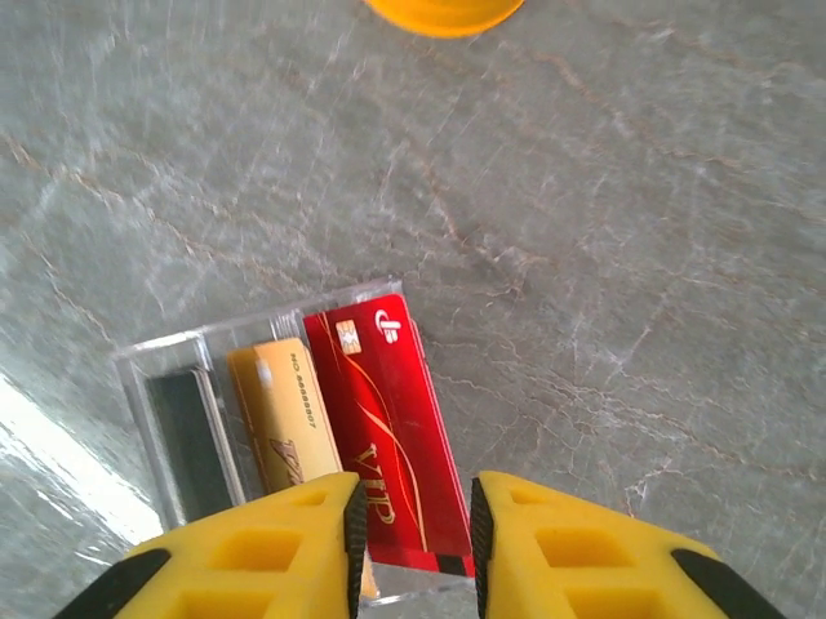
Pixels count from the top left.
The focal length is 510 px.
Query: Which way should the camera turn, left or right, for the tan card at (287, 418) to leave the frame before whatever is at the centre of the current view does?
Result: Right.
Query: To bring the tan card at (287, 418) and the gripper together by moving only the tan card at (287, 418), which way should it go in the camera view: left or right?
Result: Right.
